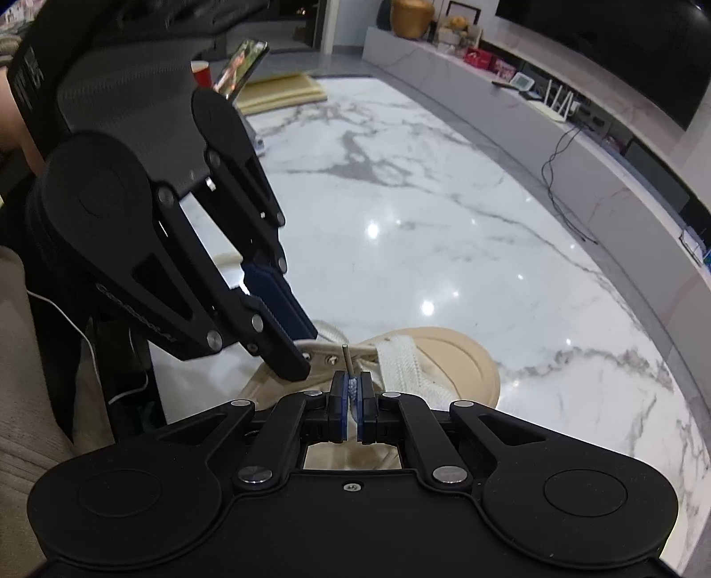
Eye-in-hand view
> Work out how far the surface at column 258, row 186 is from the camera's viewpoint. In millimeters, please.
approximately 155 mm
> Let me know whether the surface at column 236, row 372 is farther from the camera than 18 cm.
yes
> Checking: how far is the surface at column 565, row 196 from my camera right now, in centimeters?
approximately 125.8 cm
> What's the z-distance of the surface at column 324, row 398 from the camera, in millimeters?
approximately 108 mm
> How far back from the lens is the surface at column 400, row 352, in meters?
approximately 0.194 m
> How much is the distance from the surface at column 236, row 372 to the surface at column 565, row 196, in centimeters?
approximately 156.5 cm
